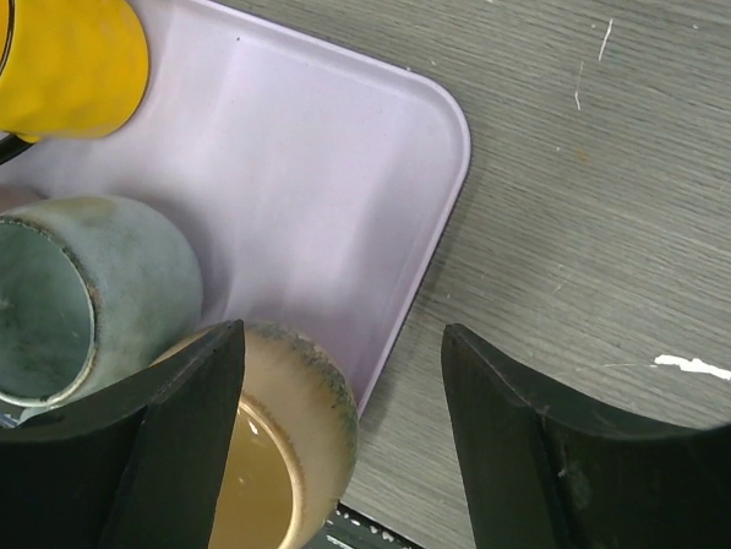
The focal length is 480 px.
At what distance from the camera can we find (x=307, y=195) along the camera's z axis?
24.6cm

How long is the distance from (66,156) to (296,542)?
0.803 ft

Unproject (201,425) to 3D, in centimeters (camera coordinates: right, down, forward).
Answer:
(-3.7, 3.4, 10.6)

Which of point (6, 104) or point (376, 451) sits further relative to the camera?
point (376, 451)

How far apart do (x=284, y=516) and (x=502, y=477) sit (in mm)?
109

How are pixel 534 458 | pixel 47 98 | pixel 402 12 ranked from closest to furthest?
pixel 534 458
pixel 47 98
pixel 402 12

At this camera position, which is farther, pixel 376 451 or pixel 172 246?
pixel 376 451

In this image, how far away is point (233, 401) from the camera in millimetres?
135

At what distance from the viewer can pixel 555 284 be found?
229 millimetres

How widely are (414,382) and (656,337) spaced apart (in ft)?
0.377

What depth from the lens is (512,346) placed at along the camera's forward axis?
0.237 metres

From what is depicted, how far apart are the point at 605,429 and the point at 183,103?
0.835 feet

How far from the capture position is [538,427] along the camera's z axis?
0.251 ft

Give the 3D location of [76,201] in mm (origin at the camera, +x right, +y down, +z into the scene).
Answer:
(-127, -32, 205)

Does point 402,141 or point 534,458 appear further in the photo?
point 402,141

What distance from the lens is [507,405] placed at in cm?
9.0

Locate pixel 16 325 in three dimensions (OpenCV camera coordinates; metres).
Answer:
(-0.172, 0.025, 0.229)

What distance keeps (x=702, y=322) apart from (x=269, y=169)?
0.709 ft

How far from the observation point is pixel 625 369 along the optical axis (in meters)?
0.228

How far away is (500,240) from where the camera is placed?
231 mm

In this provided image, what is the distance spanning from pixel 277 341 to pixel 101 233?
0.280ft

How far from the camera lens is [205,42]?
24.6cm

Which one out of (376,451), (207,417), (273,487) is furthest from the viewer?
(376,451)
